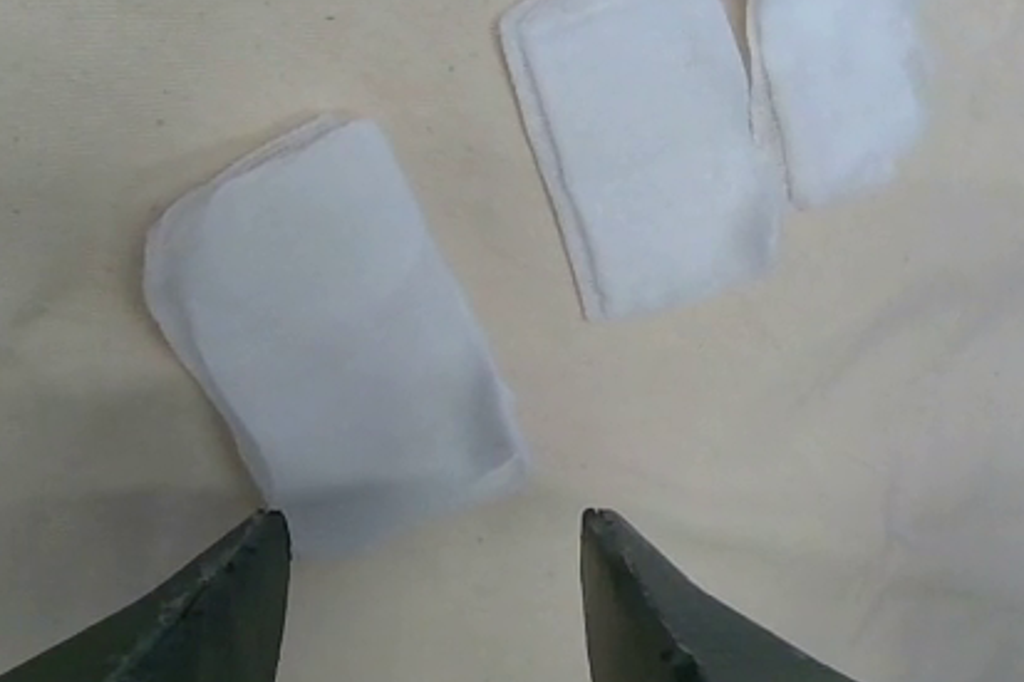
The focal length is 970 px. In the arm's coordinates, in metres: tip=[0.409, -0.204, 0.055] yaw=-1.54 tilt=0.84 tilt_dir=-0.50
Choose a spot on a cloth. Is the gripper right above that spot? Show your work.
Cloth: at (301, 288)
Spot straight below the gripper: (348, 474)
Error right in the image: about -0.010 m
Error up in the image: about 0.035 m
Image right, in the arm's axes = (cos(yaw), sin(yaw)) = (cos(-1.54), sin(-1.54)) = (0.031, -1.000)
Image up, in the arm's axes = (-sin(yaw), cos(yaw)) = (1.000, 0.031)
Move = error right * image right + error up * image up = -0.010 * (0.031, -1.000) + 0.035 * (1.000, 0.031) = (0.035, 0.011) m
Goal = tip + move = (0.409, -0.204) + (0.035, 0.011) = (0.444, -0.193) m
Distance to move = sqrt(0.035^2 + 0.011^2) = 0.037 m
Lined up (within 0.02 m)? 0.037 >= 0.02, so no
